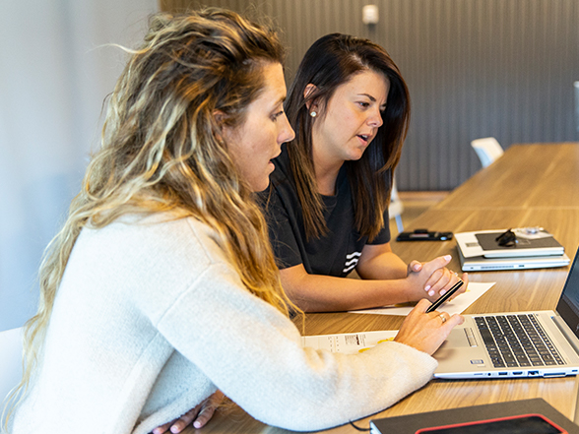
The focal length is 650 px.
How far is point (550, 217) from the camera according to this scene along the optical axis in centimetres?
235

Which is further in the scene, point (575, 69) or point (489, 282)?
point (575, 69)

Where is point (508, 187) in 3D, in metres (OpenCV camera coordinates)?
(1.10, -0.15, 3.17)

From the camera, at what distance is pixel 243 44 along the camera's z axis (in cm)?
96

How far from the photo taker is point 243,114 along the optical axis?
0.97 meters

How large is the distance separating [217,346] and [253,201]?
329 mm

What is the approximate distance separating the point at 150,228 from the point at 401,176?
7.05m

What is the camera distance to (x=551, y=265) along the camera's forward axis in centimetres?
174

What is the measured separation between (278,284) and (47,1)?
7.44 feet

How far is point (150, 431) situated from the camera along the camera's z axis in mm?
965

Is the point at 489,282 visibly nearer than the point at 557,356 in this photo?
No

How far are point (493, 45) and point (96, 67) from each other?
5313 millimetres

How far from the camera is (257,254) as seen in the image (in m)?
0.98

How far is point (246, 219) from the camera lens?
3.13 ft

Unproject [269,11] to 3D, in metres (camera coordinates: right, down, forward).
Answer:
(-0.23, -2.38, 7.51)

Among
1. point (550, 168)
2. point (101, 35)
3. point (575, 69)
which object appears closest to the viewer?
point (101, 35)

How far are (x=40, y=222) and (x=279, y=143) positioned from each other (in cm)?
211

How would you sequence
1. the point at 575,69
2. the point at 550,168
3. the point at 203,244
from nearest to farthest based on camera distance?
1. the point at 203,244
2. the point at 550,168
3. the point at 575,69

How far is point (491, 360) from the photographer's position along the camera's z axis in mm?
1086

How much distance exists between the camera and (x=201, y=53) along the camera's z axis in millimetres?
931

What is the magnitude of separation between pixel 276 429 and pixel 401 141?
3.55ft

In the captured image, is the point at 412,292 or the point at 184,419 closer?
the point at 184,419

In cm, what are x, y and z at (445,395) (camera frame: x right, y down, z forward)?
(24, 28, 100)
